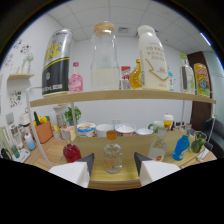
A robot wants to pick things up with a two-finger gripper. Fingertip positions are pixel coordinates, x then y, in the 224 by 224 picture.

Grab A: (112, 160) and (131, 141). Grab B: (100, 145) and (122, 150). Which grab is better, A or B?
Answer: B

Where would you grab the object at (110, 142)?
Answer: [[101, 148], [124, 147]]

